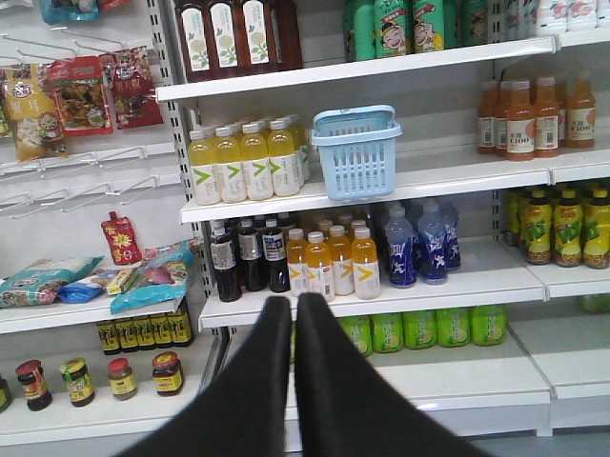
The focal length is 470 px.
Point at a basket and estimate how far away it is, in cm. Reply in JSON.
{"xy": [355, 155], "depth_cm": 102.0}
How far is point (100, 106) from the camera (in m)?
1.37
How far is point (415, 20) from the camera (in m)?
1.07
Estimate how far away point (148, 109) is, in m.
1.37
